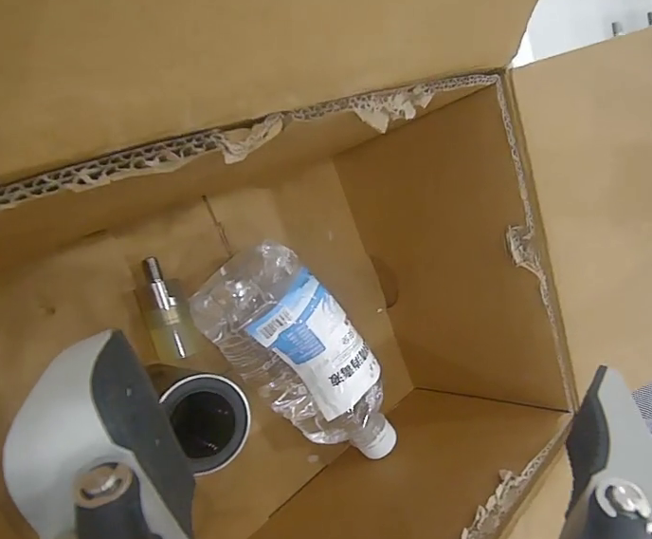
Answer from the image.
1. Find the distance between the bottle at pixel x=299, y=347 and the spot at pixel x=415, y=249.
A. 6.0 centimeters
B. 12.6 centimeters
B
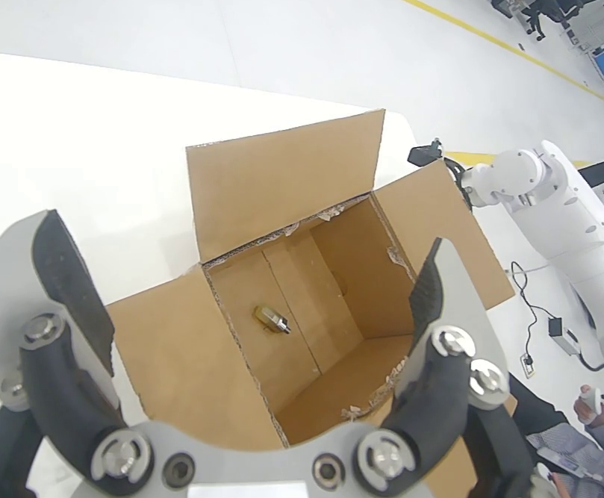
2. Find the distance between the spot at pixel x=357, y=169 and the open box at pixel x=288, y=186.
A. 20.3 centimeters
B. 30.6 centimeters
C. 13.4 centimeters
C
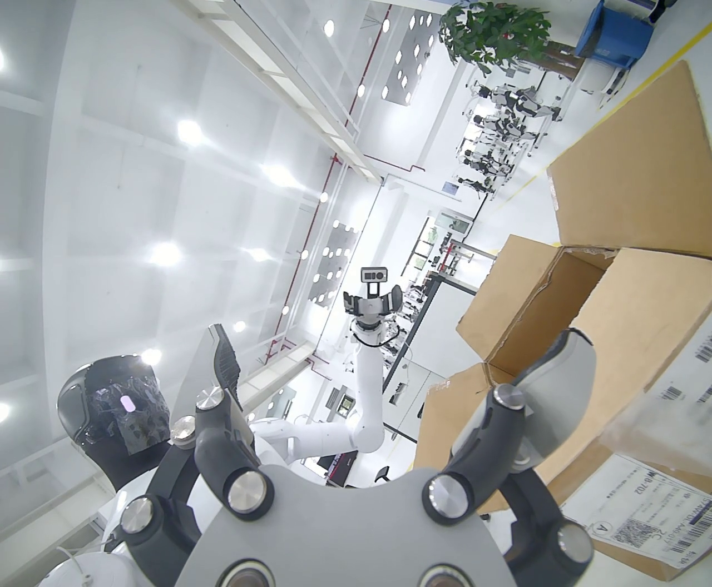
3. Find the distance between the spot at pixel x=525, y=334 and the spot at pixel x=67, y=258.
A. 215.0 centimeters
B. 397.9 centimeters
B
